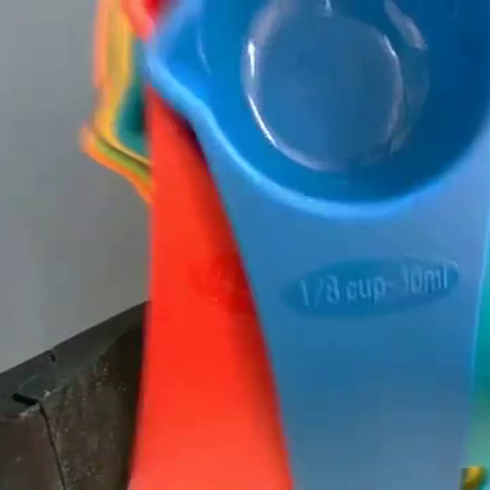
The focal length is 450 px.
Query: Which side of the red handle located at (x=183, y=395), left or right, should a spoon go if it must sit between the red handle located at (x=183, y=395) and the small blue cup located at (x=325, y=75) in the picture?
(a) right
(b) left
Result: (a) right
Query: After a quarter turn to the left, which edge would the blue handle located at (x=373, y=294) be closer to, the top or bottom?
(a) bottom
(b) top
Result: (b) top
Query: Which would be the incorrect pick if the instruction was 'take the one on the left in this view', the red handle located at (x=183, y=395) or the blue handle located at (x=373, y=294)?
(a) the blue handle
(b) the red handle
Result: (a) the blue handle
